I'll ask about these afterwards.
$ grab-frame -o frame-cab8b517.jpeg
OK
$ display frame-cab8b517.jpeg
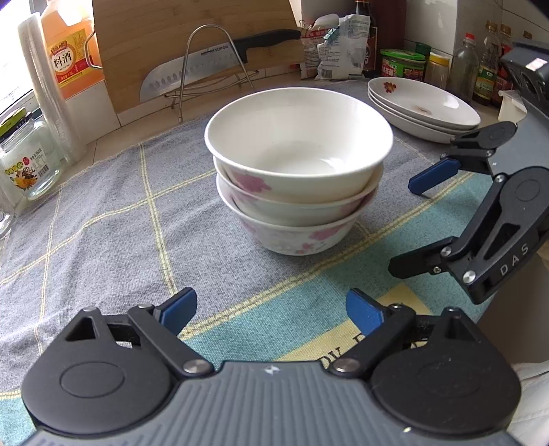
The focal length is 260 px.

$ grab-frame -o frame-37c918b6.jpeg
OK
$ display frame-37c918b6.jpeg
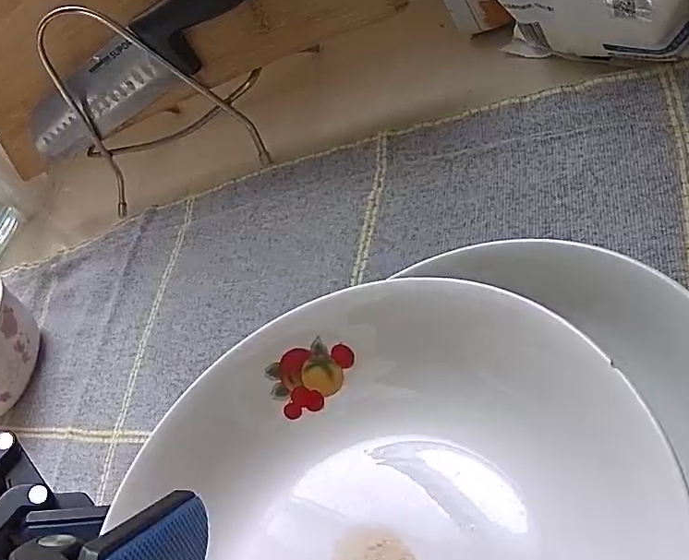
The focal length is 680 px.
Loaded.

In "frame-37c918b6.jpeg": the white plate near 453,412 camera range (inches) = 6.4
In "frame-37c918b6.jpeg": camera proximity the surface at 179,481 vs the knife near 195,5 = surface at 179,481
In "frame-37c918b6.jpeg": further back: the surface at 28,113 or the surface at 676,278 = surface at 28,113
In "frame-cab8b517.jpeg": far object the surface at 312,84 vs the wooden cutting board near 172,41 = surface at 312,84
